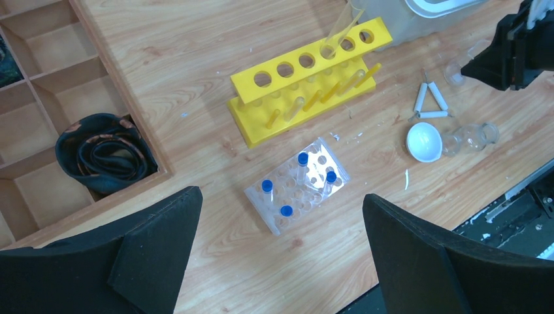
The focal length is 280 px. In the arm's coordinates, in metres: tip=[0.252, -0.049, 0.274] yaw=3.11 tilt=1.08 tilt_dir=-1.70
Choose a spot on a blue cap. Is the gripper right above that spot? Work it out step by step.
Blue cap: at (285, 209)
Spot straight below the gripper: (250, 208)
Gap right in the image: about 0.036 m
Gap up in the image: about -0.003 m
Image right, in the arm's axes = (cos(yaw), sin(yaw)) = (cos(3.11), sin(3.11)) = (-1.000, 0.032)
Image up, in the arm's axes = (-sin(yaw), cos(yaw)) = (-0.032, -1.000)
Move = gap right * image right + gap up * image up = 0.036 * (-1.000, 0.032) + (-0.003) * (-0.032, -1.000) = (-0.036, 0.004) m
Target = tip + move = (0.252, -0.049) + (-0.036, 0.004) = (0.216, -0.045) m
Distance to move = sqrt((-0.036)^2 + 0.004^2) = 0.036 m
Lined up (within 0.02 m)? 0.036 >= 0.02, so no
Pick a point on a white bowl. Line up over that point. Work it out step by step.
White bowl: at (424, 140)
Spot straight below the gripper: (250, 208)
Gap right in the image: about 0.277 m
Gap up in the image: about 0.115 m
Image right, in the arm's axes = (cos(yaw), sin(yaw)) = (cos(3.11), sin(3.11)) = (-1.000, 0.032)
Image up, in the arm's axes = (-sin(yaw), cos(yaw)) = (-0.032, -1.000)
Move = gap right * image right + gap up * image up = 0.277 * (-1.000, 0.032) + 0.115 * (-0.032, -1.000) = (-0.281, -0.106) m
Target = tip + move = (0.252, -0.049) + (-0.281, -0.106) = (-0.029, -0.155) m
Distance to move = sqrt((-0.281)^2 + (-0.106)^2) = 0.300 m
Lined up before the move (within 0.02 m)? 0.300 >= 0.02, so no
